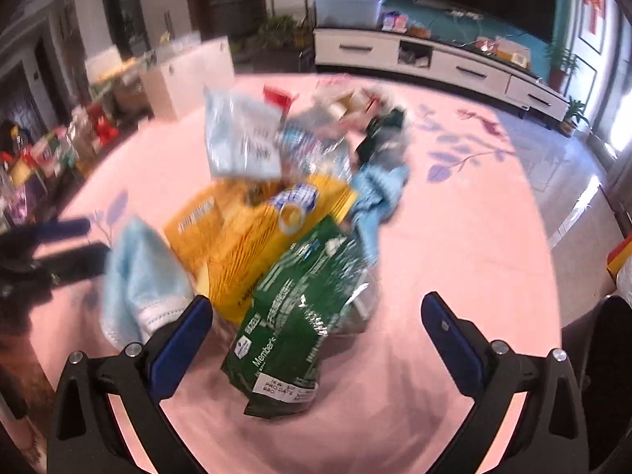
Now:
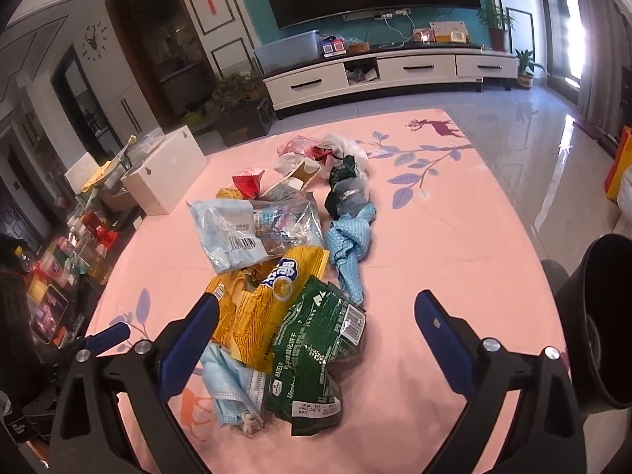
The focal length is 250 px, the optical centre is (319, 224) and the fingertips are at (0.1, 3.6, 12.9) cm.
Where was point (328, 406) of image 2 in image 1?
[304, 391]
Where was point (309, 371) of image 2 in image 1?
[298, 339]
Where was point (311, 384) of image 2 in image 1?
[294, 358]
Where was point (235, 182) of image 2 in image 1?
[265, 93]
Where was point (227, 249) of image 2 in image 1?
[235, 151]
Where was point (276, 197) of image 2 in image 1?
[307, 121]
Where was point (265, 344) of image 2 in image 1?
[246, 284]
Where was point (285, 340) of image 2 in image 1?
[276, 287]
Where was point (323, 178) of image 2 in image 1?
[359, 126]
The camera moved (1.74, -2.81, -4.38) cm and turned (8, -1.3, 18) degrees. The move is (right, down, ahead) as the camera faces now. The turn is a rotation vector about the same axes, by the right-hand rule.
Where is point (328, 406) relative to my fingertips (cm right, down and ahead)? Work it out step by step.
In image 1: (304, 391)
Lens distortion: too large to triangulate
Depth by eye ≈ 13.8 cm
Right of the camera ≈ 0.6 cm
Down from the camera ≈ 12.5 cm
From the fingertips = (right, down, depth) - fingertips = (0.6, 12.5, 13.8) - (0.1, 3.6, 12.9) = (0.5, 8.9, 0.9) cm
Would closing now pinch that exact spot? no
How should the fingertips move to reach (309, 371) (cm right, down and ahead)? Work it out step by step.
In image 1: (298, 339)
Lens distortion: noticeable, but triangulation still works here
Without the rotation = (298, 339) rotated by (-8, 1.3, -18) degrees = (347, 384)
Shift in x = 347 - 309 = 38 px
Pixels from centre = 347 - 319 = 28 px
Depth = (focal length · move right - pixels from centre · move ahead) / shift = (250 · 1.74 - 28 · (-4.38)) / 38 = (435 - (-122.64)) / 38 = 557.64 / 38 = 14.7 cm
Right of the camera ≈ -0.6 cm
Down from the camera ≈ 9.8 cm
From the fingertips = (right, down, depth) - fingertips = (-0.6, 9.8, 14.7) - (0.1, 3.6, 12.9) = (-0.7, 6.2, 1.8) cm
Would closing now pinch that exact spot? no
